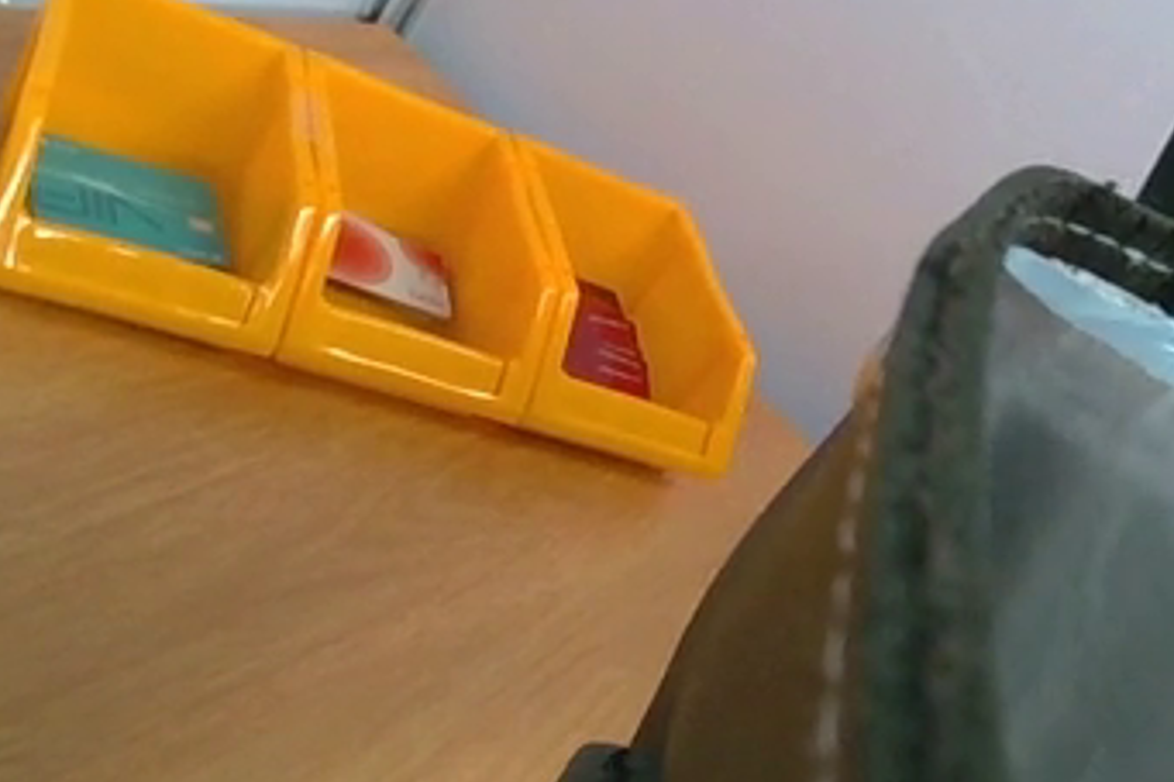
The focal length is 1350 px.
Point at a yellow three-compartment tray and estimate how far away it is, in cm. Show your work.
Pixel: (301, 139)
Opposite edges: (9, 116), (730, 311)
Apparent size = √((730 - 9)² + (311 - 116)²) = 747 px
Actual size ≈ 36.4 cm
Depth = focal length · actual size / apparent size = 1350 · 36.4 / 747 = 65.8 cm
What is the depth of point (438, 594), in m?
0.557
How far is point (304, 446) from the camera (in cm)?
57.8
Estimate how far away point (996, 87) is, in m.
0.778
